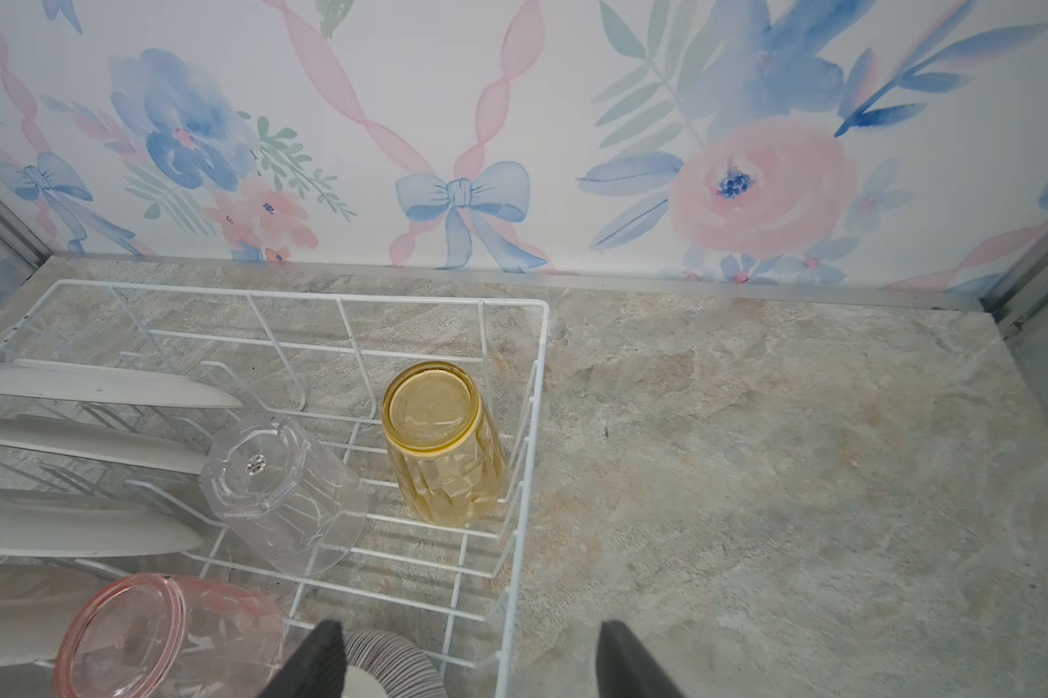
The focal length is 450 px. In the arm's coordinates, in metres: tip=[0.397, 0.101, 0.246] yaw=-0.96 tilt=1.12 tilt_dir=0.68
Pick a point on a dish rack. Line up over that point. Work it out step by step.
Dish rack: at (404, 591)
Where the gripper would land: (503, 695)
Error right in the picture: about -0.077 m
Error up in the picture: about 0.070 m
Picture right, in the arm's axes = (cos(yaw), sin(yaw)) = (cos(-0.96), sin(-0.96)) = (0.574, -0.819)
Picture up, in the arm's axes = (-sin(yaw), cos(yaw)) = (0.819, 0.574)
Move = error right * picture right + error up * picture up = -0.077 * (0.574, -0.819) + 0.070 * (0.819, 0.574) = (0.013, 0.103) m
New position = tip + move = (0.397, 0.101) + (0.013, 0.103) = (0.410, 0.204) m
Length of the move = sqrt(0.013^2 + 0.103^2) = 0.104 m
Already lined up (within 0.02 m)? 0.104 >= 0.02, so no
